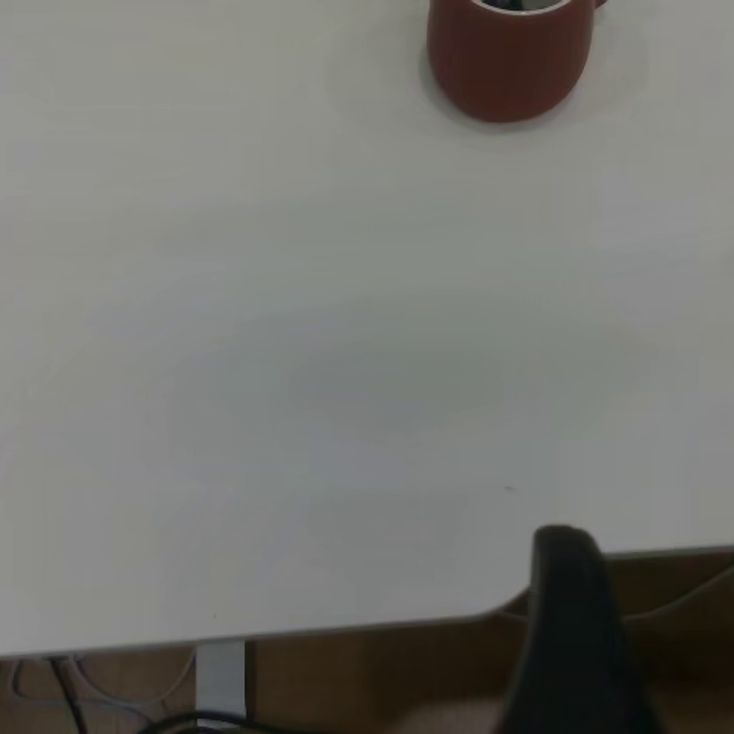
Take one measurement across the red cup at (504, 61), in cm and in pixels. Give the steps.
True size ≈ 8.7 cm
Edge pixels: (430, 61), (584, 61)
Size in the image = 584 − 430 = 154 px
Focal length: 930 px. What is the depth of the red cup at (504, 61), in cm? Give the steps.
Distance from the camera = focal length × true size ÷ size in the image = 930 × 8.7 ÷ 154 = 52.5 cm
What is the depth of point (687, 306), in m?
0.497
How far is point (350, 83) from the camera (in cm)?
54.6
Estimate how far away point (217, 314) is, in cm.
49.1
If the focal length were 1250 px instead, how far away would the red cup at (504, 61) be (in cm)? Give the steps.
Distance from the camera = focal length × true size ÷ size in the image = 1250 × 8.7 ÷ 154 = 70.6 cm
